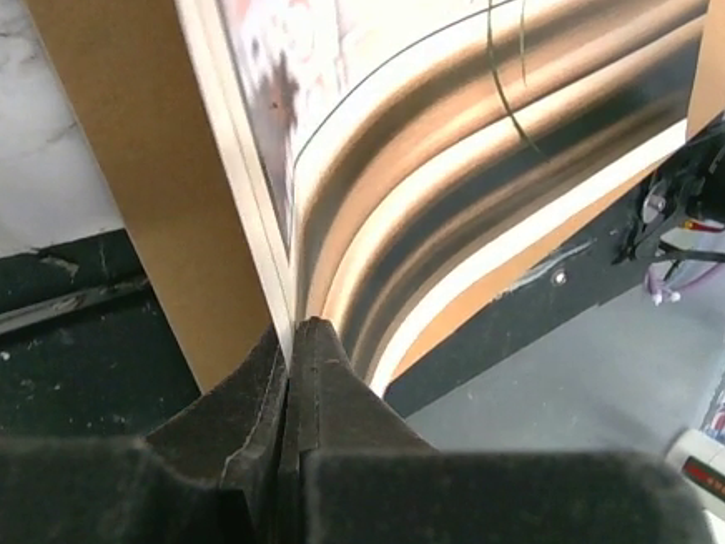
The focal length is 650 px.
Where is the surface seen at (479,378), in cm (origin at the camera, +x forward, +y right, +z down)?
(39.4, 6.9, 6.3)

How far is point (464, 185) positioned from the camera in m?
0.29

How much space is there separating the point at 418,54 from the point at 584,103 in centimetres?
12.9

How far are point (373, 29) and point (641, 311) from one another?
1.329 ft

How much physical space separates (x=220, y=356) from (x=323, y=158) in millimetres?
81

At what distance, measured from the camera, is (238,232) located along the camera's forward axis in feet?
0.71

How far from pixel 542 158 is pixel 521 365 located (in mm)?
156

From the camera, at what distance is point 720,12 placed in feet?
1.28

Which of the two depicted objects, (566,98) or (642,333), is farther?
(642,333)

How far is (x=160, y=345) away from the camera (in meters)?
0.22

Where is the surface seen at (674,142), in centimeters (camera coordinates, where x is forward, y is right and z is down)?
(42.0, 19.8, -8.3)

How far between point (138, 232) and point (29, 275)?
0.108 feet

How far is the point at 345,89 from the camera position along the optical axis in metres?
0.21

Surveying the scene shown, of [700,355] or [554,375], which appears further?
[700,355]

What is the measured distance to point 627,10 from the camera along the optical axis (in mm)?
319

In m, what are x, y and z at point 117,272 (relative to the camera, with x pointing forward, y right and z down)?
(0.199, -0.076, 0.000)

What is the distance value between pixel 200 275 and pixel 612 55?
0.782ft

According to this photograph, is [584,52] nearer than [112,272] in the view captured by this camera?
No

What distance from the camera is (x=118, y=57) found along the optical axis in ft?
0.54

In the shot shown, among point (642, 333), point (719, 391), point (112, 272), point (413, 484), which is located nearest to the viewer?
point (413, 484)

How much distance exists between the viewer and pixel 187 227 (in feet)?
0.66

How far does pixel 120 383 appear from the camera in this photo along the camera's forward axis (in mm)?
218

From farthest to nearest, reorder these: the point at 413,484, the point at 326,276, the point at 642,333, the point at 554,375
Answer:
the point at 642,333 → the point at 554,375 → the point at 326,276 → the point at 413,484
